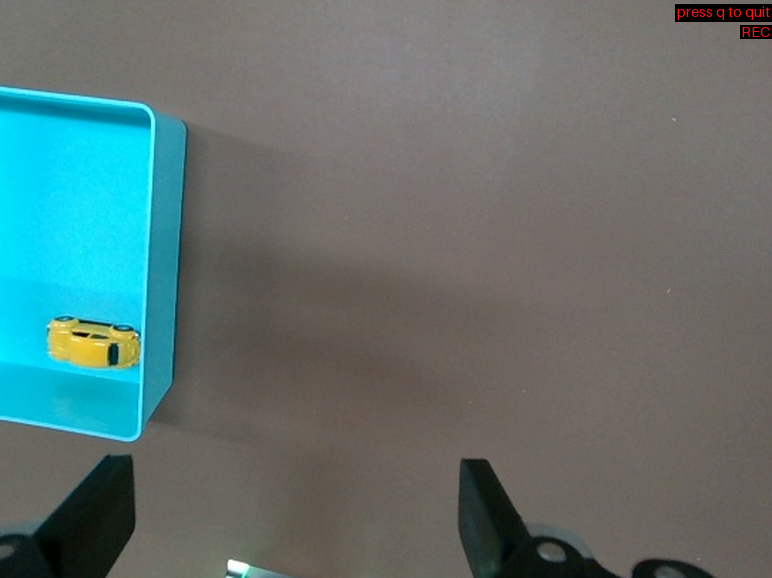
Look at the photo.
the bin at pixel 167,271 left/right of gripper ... Left
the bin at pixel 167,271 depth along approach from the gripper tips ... 40.2 cm
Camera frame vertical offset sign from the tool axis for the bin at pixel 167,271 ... Up
